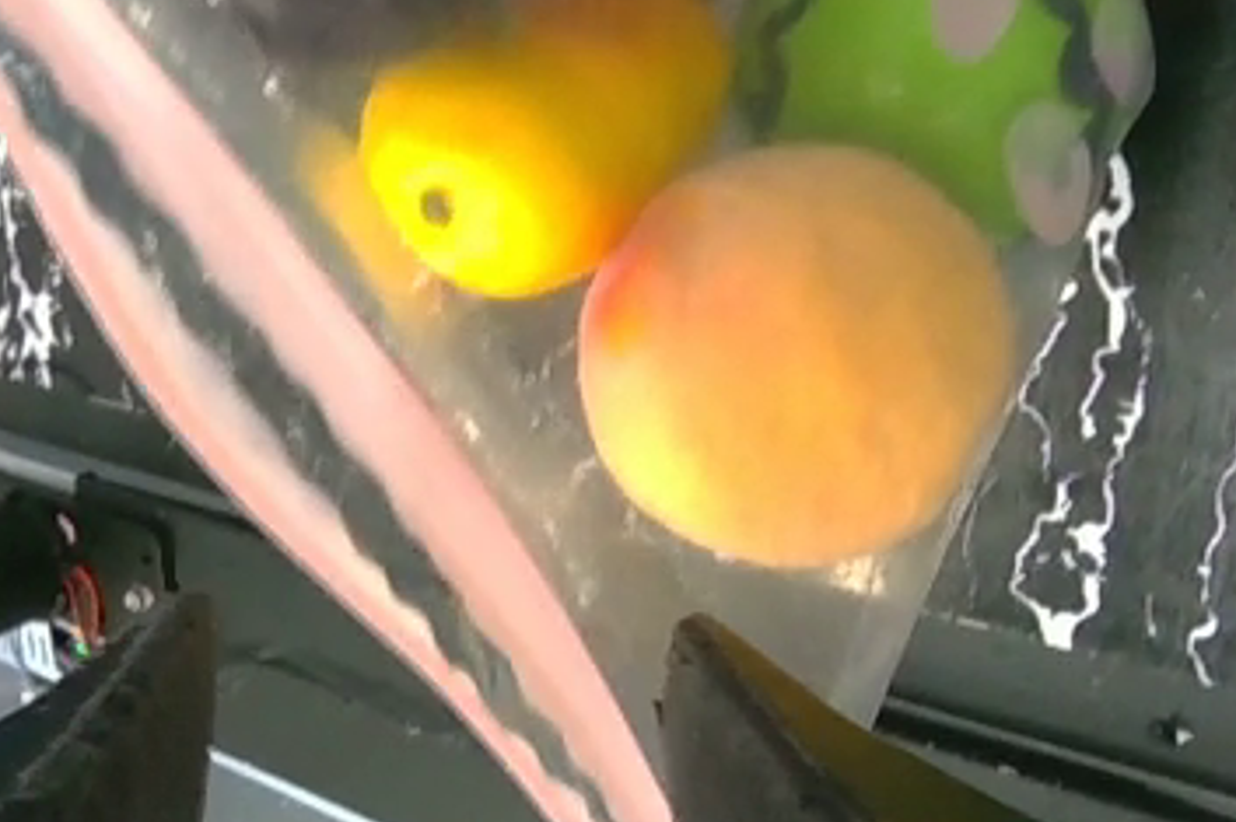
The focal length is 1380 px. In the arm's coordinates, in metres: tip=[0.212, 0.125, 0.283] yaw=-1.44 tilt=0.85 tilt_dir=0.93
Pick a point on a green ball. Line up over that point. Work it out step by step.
Green ball: at (954, 22)
Spot straight below the gripper: (1113, 270)
Gap right in the image: about -0.009 m
Gap up in the image: about 0.062 m
Image right, in the arm's axes = (cos(yaw), sin(yaw)) = (cos(-1.44), sin(-1.44)) = (0.130, -0.991)
Image up, in the arm's axes = (-sin(yaw), cos(yaw)) = (0.991, 0.130)
Move = gap right * image right + gap up * image up = -0.009 * (0.130, -0.991) + 0.062 * (0.991, 0.130) = (0.060, 0.017) m
New position = tip + move = (0.212, 0.125) + (0.060, 0.017) = (0.272, 0.142) m
Distance to move = sqrt(0.060^2 + 0.017^2) = 0.062 m
Lined up before moving (within 0.02 m)? 0.062 >= 0.02, so no
